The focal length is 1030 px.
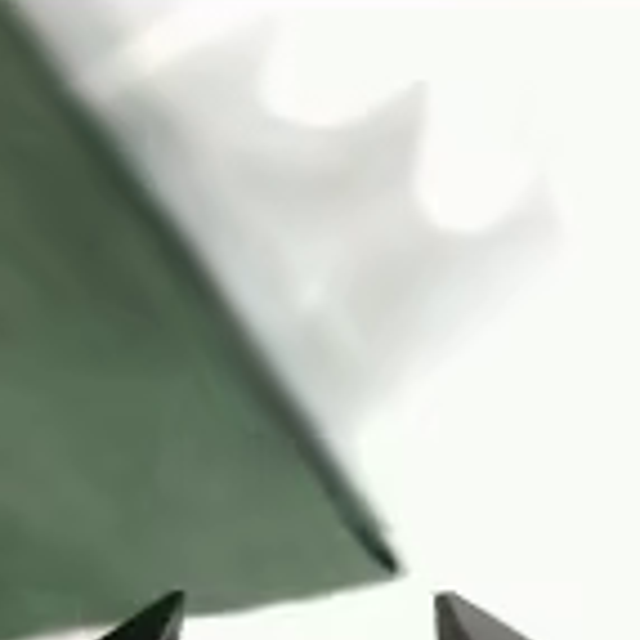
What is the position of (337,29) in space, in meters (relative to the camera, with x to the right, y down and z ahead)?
(0.003, -0.045, 0.163)

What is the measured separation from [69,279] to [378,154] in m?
0.073

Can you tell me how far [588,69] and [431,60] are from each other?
0.023 meters

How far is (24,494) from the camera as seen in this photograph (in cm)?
25.7

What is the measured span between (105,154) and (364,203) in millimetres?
49

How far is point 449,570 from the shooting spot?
0.226 metres

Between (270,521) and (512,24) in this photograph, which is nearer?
(512,24)

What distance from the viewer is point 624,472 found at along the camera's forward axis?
0.196 metres

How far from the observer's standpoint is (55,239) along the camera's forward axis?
0.205m

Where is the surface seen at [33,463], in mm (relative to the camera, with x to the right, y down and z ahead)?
(-70, 35, 248)

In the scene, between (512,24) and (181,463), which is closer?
(512,24)

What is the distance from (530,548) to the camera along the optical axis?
0.215 meters

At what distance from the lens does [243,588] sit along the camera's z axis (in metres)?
0.253

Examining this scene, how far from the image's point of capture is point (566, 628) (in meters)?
0.226

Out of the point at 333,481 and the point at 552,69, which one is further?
the point at 333,481

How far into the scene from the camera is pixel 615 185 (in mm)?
164

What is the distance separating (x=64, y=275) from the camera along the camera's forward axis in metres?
0.209

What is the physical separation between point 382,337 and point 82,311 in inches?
2.53

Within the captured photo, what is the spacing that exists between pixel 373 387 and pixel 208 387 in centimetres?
3.7

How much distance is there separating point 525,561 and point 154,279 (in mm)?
99

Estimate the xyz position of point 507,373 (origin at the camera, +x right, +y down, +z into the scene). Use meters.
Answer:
(0.035, 0.010, 0.191)
